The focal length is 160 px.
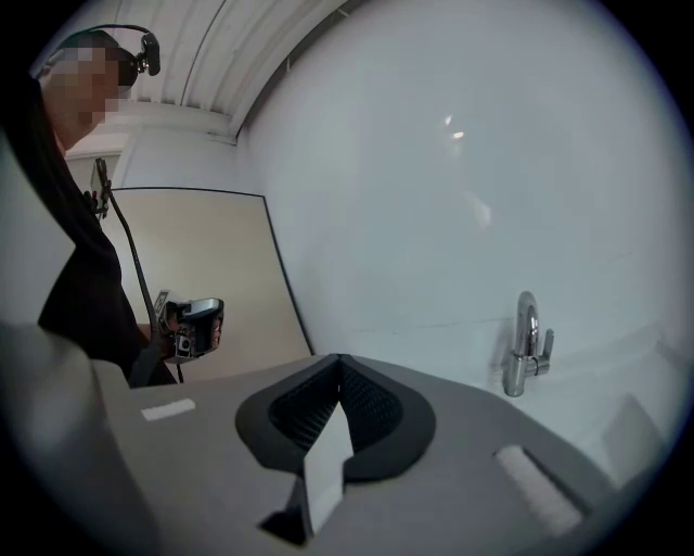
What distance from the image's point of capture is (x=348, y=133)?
52.7 centimetres

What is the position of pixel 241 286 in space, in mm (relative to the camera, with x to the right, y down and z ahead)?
(-459, 50, 677)

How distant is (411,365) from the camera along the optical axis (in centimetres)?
47.5

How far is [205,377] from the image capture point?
0.439 m

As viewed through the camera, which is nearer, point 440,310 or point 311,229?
point 440,310

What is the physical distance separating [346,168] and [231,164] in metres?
1.408

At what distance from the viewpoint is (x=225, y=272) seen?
64.7 cm

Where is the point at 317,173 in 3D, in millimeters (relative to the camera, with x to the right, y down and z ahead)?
(-112, -450, 655)

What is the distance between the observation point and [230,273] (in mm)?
663

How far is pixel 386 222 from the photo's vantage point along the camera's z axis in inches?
19.18

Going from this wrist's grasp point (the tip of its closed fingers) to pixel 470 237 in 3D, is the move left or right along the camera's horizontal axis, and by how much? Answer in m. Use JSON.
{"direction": "right", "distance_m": 0.325}

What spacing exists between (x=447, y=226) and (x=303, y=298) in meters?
0.672

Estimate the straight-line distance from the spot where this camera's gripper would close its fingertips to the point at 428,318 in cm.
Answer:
42.1

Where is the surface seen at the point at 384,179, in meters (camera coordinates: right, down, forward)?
(0.133, -0.302, 0.471)

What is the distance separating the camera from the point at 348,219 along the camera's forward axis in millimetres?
576

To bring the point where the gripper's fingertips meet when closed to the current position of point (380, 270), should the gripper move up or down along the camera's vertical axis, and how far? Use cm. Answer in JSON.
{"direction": "up", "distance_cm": 6.6}

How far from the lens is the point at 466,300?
14.32 inches

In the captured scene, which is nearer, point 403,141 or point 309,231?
point 403,141

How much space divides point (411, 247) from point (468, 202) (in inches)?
7.64

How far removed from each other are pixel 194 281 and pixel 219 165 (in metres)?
1.280

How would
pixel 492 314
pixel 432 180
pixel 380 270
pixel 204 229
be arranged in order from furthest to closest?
pixel 204 229
pixel 380 270
pixel 432 180
pixel 492 314

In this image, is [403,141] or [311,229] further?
[311,229]

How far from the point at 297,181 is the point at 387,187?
0.496 m

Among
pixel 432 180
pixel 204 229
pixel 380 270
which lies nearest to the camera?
pixel 432 180

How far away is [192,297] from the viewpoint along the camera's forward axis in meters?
0.516

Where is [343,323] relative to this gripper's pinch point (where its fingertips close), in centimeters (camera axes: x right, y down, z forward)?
(1.0, 14.0, 53.8)

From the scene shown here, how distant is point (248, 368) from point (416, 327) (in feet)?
2.137
